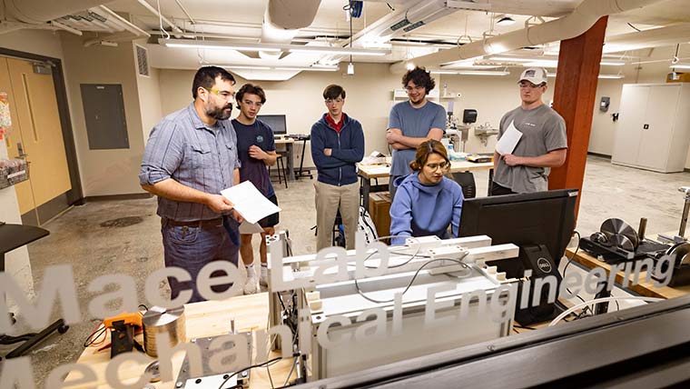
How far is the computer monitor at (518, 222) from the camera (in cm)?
119.0
